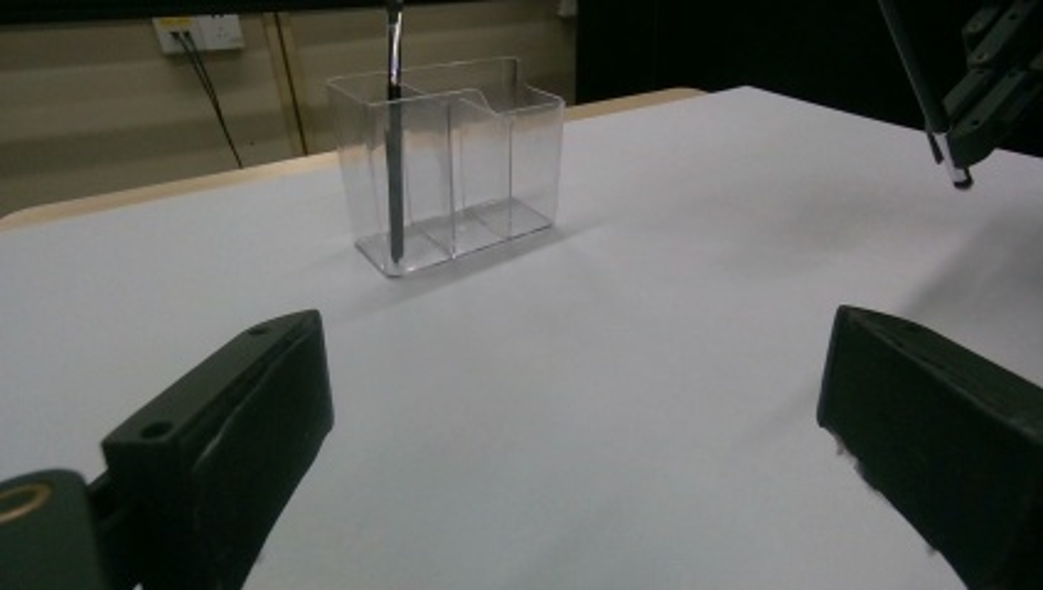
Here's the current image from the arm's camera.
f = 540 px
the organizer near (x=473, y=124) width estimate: 0.13 metres.
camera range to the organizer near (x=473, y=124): 0.29 metres.
